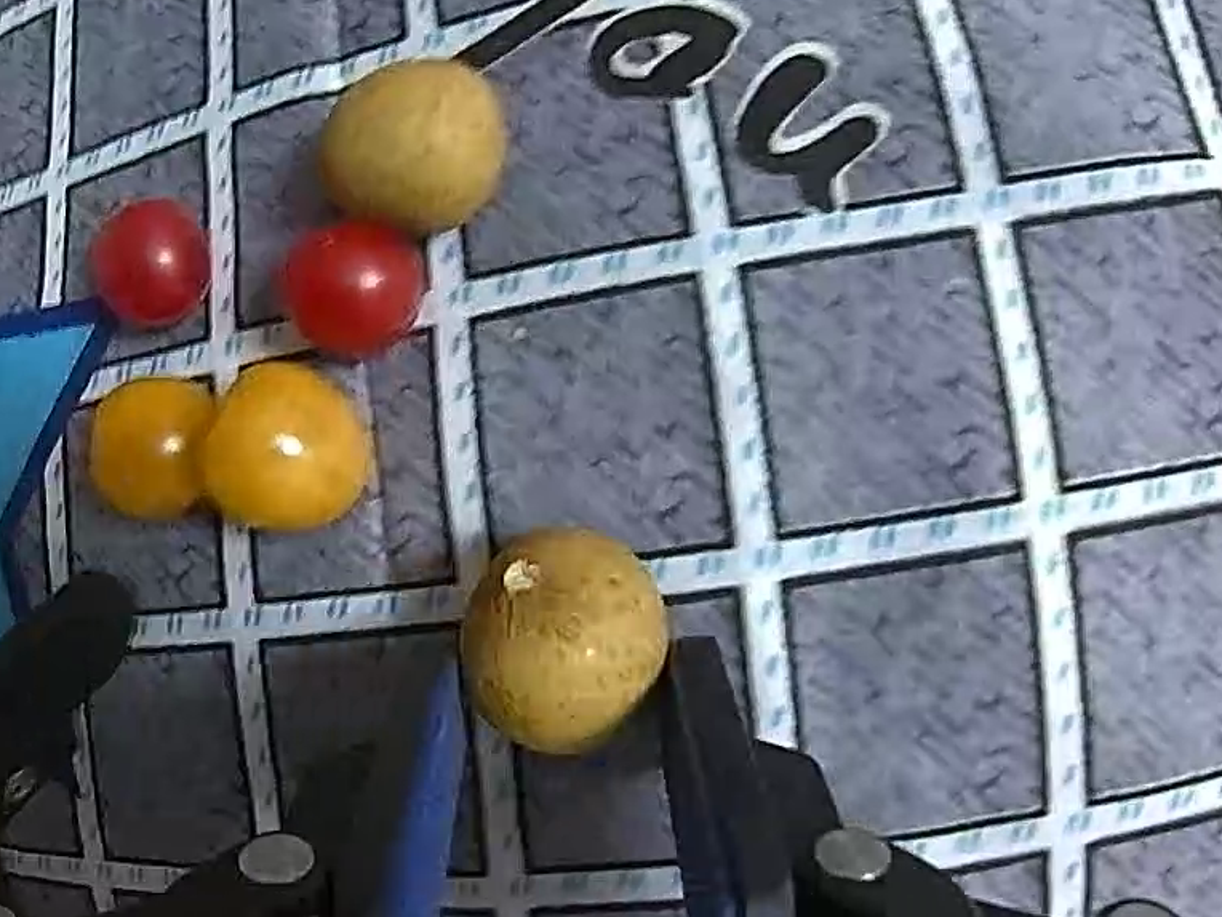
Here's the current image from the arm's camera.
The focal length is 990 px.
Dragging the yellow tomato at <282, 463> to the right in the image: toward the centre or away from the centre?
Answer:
toward the centre
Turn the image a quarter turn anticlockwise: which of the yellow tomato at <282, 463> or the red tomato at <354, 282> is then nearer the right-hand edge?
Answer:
the yellow tomato
